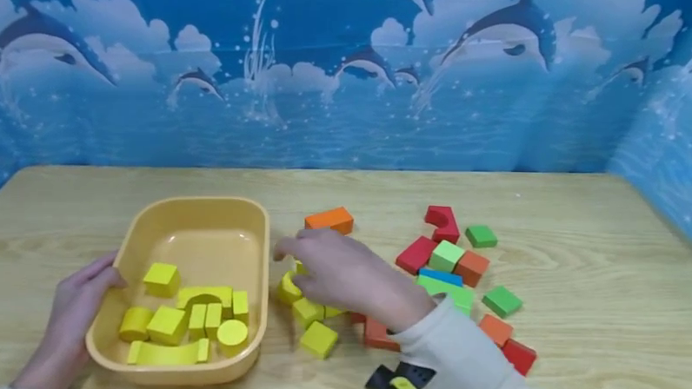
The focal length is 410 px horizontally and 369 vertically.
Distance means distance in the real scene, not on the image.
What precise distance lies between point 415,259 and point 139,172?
457 mm

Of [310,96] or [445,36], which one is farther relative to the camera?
[310,96]

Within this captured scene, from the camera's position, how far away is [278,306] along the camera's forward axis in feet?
1.520

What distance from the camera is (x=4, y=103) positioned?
524 millimetres

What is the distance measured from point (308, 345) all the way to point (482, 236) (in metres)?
0.284

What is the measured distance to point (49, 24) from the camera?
18.42 inches

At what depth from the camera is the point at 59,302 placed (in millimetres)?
359

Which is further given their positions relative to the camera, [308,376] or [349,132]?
[349,132]

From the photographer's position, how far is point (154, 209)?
0.474 metres

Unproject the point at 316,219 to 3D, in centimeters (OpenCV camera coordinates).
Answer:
(-4.0, 3.7, 54.6)

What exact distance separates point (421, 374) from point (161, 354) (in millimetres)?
239

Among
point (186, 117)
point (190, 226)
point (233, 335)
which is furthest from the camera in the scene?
point (186, 117)

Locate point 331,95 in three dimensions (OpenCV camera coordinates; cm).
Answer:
(-2.1, -15.5, 58.7)

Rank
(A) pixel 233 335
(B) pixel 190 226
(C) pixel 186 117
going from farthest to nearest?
(C) pixel 186 117 > (B) pixel 190 226 > (A) pixel 233 335

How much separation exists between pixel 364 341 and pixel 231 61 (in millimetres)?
407

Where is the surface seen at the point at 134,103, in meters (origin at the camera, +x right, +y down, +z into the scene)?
(-0.299, -0.144, 0.550)

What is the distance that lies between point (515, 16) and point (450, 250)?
32.4 centimetres

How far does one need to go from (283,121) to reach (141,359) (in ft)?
1.281

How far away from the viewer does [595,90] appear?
2.034 feet

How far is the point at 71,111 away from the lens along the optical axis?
56.5 centimetres

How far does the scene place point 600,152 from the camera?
727 mm

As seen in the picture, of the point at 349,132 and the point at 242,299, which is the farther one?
the point at 349,132

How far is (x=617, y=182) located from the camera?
73.2cm
